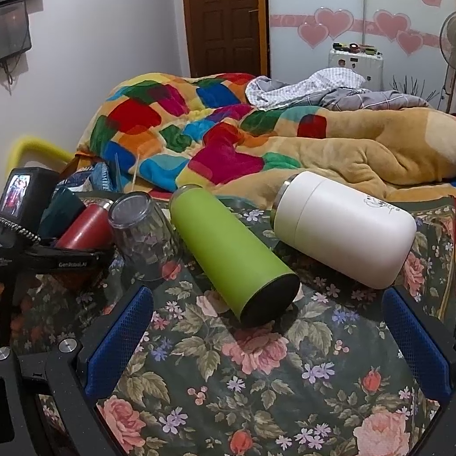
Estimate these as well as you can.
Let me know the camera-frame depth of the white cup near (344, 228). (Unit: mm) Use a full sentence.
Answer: Relative to the camera, the white cup near (344, 228) sits at a depth of 237mm.
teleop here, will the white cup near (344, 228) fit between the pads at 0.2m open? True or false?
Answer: True.
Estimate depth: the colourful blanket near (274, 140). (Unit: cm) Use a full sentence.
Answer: Along the camera's viewing axis, the colourful blanket near (274, 140) is 69.0cm out.
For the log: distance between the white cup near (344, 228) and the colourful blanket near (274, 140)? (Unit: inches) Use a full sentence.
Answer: The distance of the white cup near (344, 228) from the colourful blanket near (274, 140) is about 19.6in.
